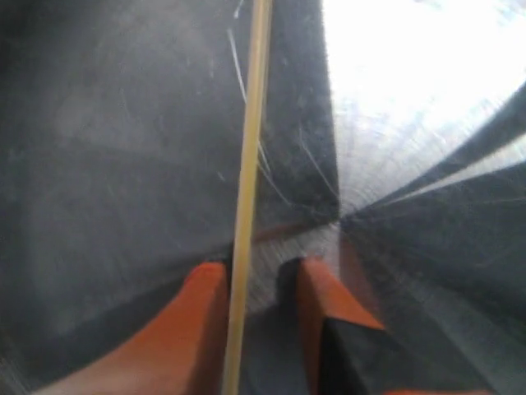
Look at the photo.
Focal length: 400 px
What is the current distance between the fingertips and the stick at column 250, row 148? In centimeters, please. Return JSON.
=> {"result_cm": 4.3}
